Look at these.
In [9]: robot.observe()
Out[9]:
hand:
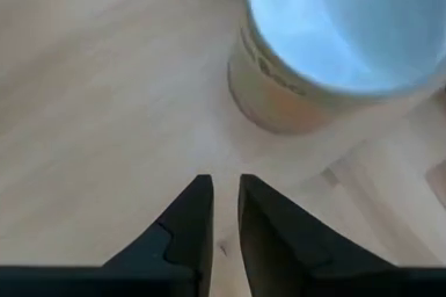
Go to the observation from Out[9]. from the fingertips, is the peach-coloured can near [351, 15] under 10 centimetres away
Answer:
yes
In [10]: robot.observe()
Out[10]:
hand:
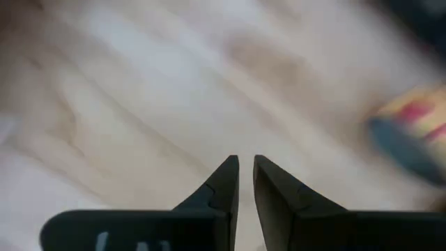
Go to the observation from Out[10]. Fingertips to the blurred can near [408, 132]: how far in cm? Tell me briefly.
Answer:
My estimate: 16.2 centimetres.
